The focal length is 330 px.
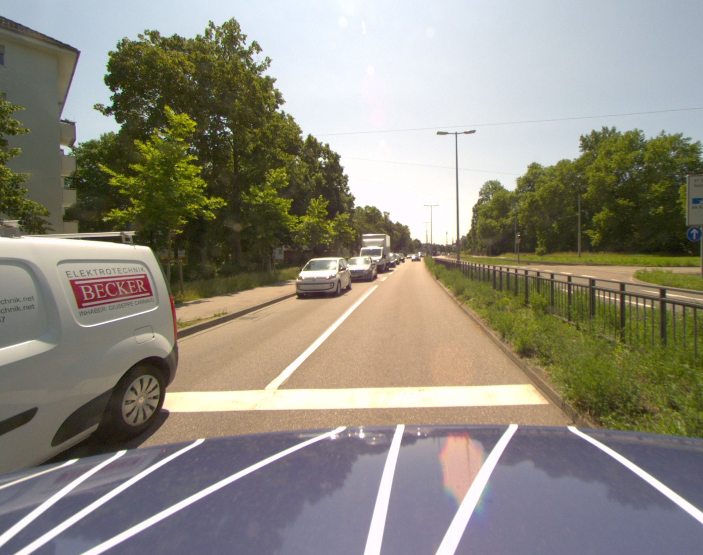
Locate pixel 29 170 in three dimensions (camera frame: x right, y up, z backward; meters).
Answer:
(-18.37, 6.30, -22.29)

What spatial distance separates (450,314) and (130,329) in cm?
703

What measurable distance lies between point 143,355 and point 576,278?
21.1 metres

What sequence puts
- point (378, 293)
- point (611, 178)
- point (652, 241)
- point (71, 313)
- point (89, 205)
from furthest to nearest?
point (89, 205), point (611, 178), point (652, 241), point (378, 293), point (71, 313)

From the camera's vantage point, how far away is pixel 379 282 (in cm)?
1909

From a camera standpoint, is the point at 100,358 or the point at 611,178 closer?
the point at 100,358

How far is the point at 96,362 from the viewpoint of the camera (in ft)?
9.79

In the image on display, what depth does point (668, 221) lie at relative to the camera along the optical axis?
4582 cm

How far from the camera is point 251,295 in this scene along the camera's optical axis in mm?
14012

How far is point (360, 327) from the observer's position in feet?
25.5

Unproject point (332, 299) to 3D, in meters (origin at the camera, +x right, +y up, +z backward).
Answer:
(-0.59, -0.80, -13.05)

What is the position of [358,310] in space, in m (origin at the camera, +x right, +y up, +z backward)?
(0.31, -0.98, -10.06)

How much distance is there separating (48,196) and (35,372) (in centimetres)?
2630

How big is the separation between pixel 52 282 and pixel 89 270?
339mm

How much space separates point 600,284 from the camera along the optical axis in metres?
14.8

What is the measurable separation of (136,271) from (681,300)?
48.6ft

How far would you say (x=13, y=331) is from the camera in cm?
250

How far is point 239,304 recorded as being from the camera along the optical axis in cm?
1171

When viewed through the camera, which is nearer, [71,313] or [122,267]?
[71,313]

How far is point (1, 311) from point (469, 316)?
7378 millimetres

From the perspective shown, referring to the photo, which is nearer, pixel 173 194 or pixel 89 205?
pixel 173 194

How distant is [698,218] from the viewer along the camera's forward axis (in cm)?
1145

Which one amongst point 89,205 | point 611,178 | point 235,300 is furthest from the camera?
point 89,205
